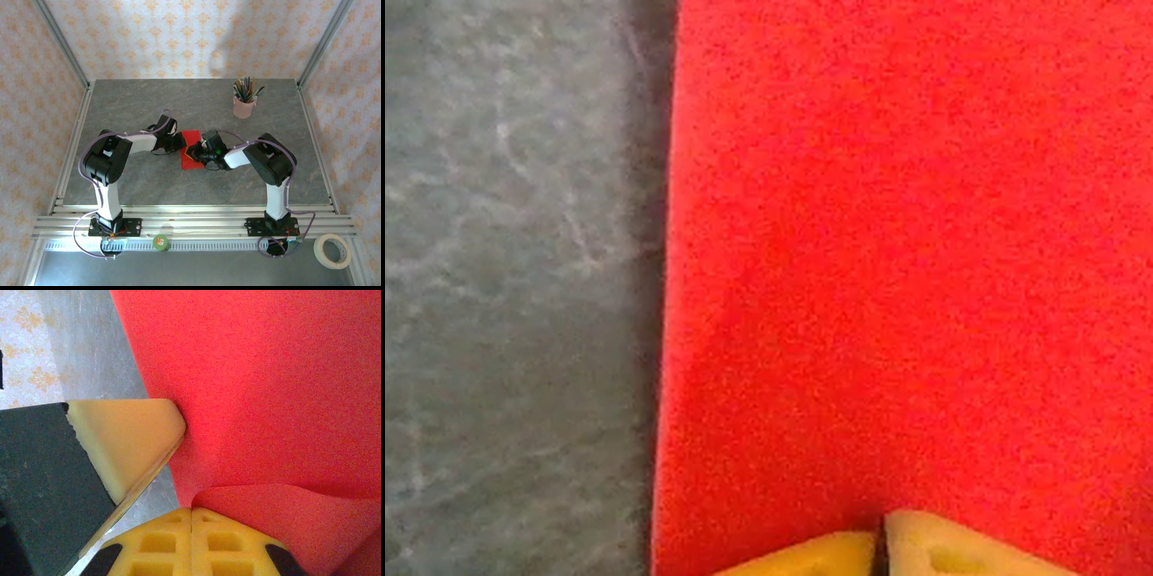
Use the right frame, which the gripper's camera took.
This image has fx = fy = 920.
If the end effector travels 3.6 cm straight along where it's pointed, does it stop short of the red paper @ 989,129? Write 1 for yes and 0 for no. 0
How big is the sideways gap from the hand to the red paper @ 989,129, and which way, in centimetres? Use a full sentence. Seen from the wrist camera, the red paper @ 989,129 is offset from the fingertips by 1.1 cm right.
